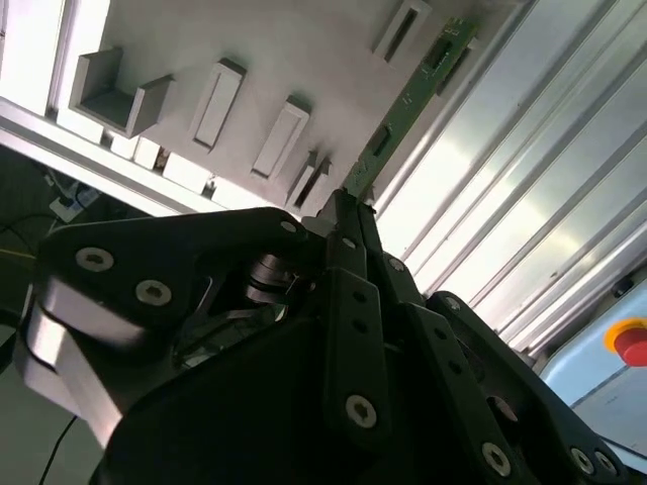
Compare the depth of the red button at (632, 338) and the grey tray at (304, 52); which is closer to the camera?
The grey tray.
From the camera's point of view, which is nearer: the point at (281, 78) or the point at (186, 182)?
The point at (281, 78).
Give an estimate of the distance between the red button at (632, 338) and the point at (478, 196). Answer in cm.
Approx. 15.8 centimeters.
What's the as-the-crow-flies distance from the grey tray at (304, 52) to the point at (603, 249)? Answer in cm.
Approx. 27.1 centimeters.
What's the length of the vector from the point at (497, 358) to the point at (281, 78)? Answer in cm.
Approx. 21.1 centimeters.
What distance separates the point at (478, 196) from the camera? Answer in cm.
Approx. 29.6 centimeters.
